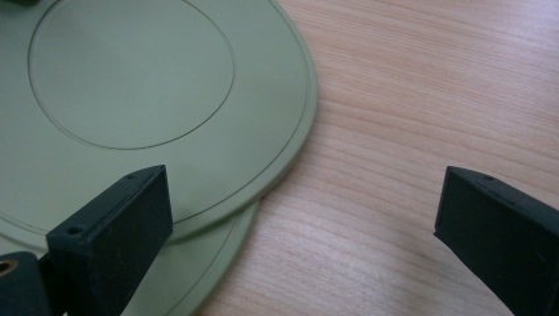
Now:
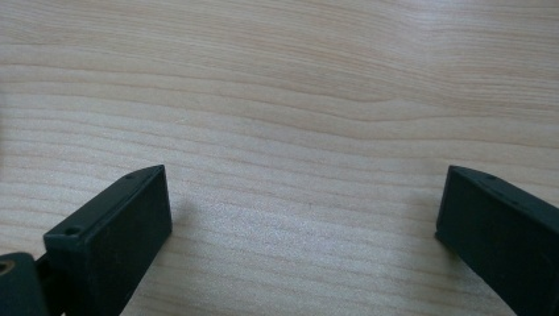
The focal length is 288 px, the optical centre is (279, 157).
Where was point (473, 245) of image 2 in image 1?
on the gripper
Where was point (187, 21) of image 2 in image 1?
[417, 70]
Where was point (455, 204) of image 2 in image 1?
on the gripper
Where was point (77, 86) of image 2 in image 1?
[327, 115]
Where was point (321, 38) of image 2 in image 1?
out of view
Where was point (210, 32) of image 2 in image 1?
[441, 83]
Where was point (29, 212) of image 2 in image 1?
[309, 226]
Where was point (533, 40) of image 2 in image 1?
out of view
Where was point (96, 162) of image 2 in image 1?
[361, 191]
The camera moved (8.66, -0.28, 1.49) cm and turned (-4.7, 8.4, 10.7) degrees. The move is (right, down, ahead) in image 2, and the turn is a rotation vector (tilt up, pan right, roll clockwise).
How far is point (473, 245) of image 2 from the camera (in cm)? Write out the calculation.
Match in image 1: it moves with the camera, so can't triangulate
Estimated depth ≈ 7.3 cm
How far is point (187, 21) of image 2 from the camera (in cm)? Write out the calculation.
Match in image 1: (417, 70)
Lens distortion: small
With the camera's turn undone = (417, 70) rotated by (4.7, -8.4, -10.7) degrees = (352, 29)
Shift in x = 352 - 187 = 165 px
Pixels from centre = 352 - 279 = 73 px
Depth = (focal length · move right - pixels from centre · move ahead) / shift = (288 · 8.66 - 73 · 1.49) / 165 = (2494.08 - 108.77) / 165 = 2385.31 / 165 = 14.5 cm
